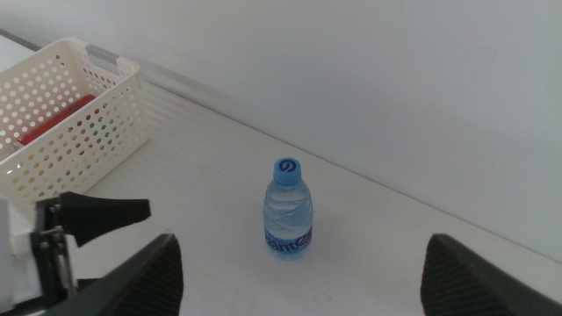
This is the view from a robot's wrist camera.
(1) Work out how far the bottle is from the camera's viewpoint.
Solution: 464 mm.
